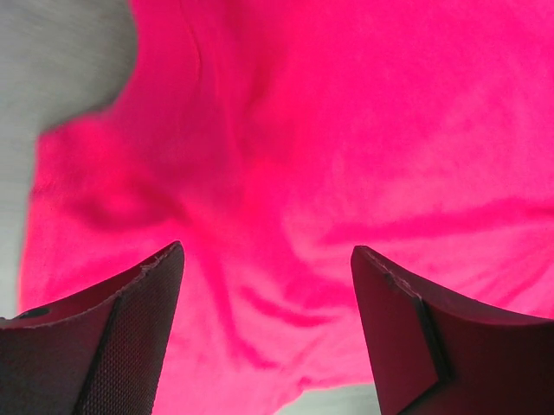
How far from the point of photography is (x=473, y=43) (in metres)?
0.18

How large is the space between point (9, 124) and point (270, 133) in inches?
4.02

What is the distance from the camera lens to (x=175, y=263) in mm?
135

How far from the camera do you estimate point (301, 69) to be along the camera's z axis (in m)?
0.15

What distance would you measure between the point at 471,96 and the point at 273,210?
133 mm

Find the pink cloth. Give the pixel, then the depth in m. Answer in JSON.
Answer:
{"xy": [329, 156], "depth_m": 0.180}

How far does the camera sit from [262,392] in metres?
0.30

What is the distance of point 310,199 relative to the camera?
0.627 feet

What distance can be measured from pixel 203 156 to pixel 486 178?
0.675ft

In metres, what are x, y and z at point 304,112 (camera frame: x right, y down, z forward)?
(0.013, -0.046, 0.162)

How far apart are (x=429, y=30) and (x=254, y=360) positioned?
0.25m

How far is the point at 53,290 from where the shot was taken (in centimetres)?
16.2

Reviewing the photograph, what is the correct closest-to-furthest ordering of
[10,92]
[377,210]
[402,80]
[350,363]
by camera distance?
[10,92] < [402,80] < [377,210] < [350,363]

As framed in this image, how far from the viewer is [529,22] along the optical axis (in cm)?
18.2

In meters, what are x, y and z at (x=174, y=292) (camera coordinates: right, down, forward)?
(-0.041, 0.033, 0.134)

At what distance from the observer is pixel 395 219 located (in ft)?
0.76

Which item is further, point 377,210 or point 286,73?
point 377,210

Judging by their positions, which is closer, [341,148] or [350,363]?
[341,148]
